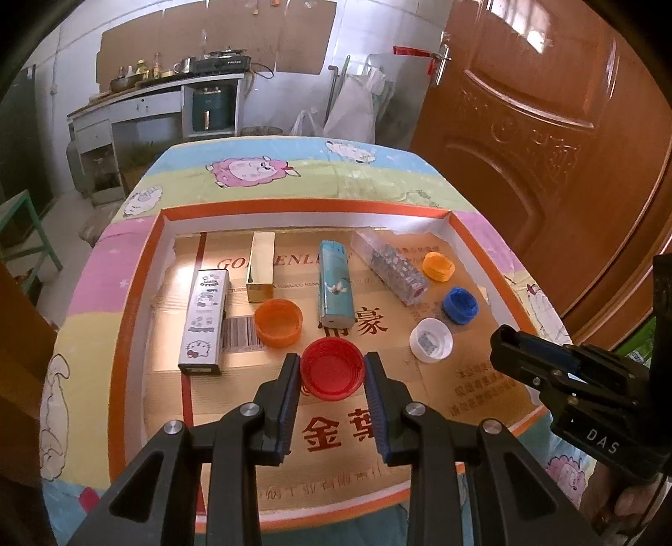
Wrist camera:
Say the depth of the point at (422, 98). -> around 106.6 cm
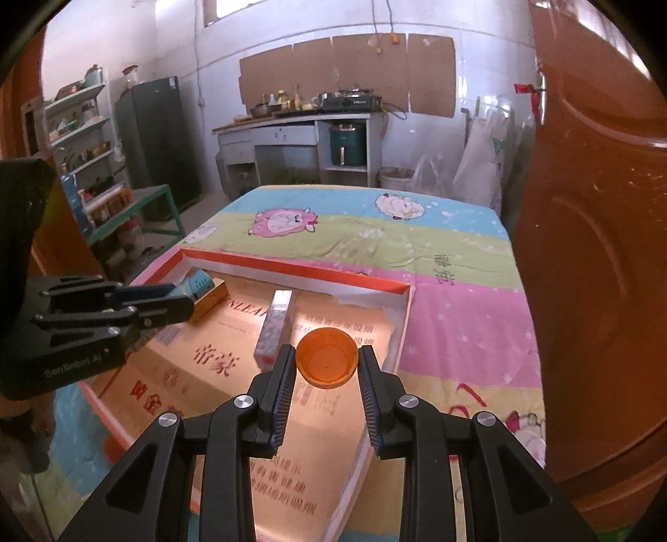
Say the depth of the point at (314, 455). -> around 14.6 cm
